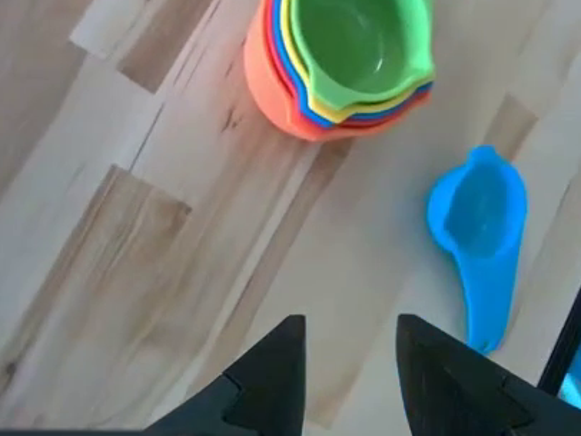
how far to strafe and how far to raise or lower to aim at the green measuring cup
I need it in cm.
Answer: right 1.2 centimetres; up 8.1 centimetres
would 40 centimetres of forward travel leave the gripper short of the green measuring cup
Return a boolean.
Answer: false
